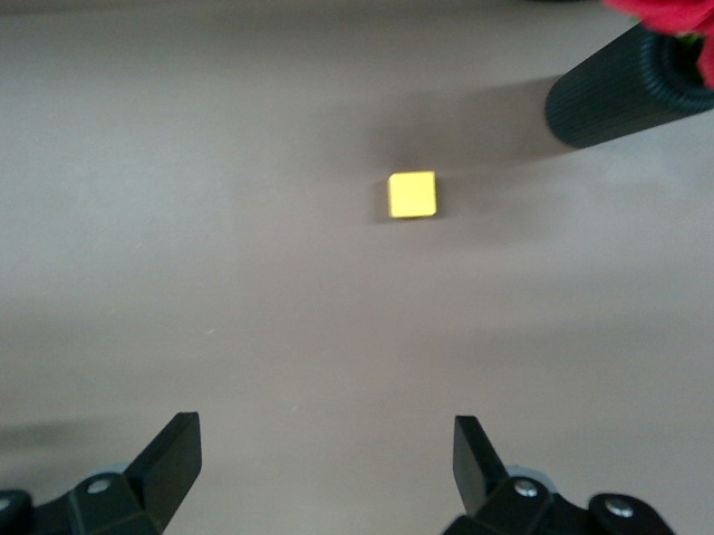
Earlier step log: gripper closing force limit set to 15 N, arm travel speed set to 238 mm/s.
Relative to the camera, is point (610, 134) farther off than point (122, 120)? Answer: no
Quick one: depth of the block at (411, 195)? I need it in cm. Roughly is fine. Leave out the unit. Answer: 50
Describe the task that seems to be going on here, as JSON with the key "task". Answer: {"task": "probably reaching for the small yellow cube to pick it up"}
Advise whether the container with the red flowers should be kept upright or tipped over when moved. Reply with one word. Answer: Upright
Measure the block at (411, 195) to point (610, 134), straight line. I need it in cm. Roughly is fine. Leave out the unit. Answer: 22
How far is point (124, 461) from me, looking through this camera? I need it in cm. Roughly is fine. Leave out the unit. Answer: 59
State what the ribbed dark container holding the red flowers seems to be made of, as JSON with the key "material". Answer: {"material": "unclear, possibly plastic or ceramic"}
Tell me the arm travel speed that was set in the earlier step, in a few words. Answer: 238 mm/s
